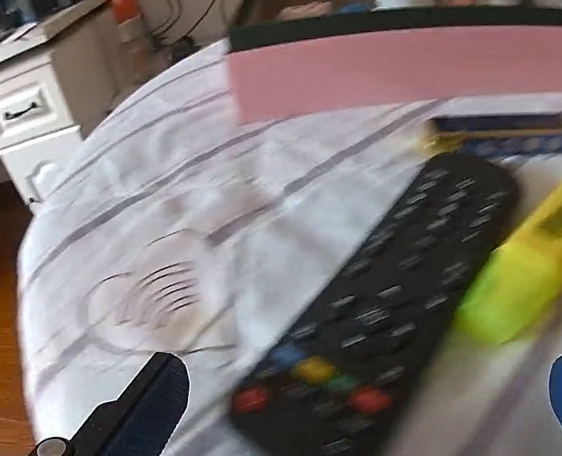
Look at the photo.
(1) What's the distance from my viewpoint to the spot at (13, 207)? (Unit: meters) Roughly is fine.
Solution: Around 1.68 m.
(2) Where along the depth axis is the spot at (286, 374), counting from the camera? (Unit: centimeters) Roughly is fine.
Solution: About 12 cm from the camera.
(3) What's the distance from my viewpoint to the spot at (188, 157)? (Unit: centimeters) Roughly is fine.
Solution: About 24 cm.
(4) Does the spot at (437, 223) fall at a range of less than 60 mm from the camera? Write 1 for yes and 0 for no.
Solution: 0
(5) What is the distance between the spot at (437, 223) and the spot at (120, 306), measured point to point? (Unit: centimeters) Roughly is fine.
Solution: Around 12 cm.
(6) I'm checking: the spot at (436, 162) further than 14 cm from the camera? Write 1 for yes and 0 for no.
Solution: 1
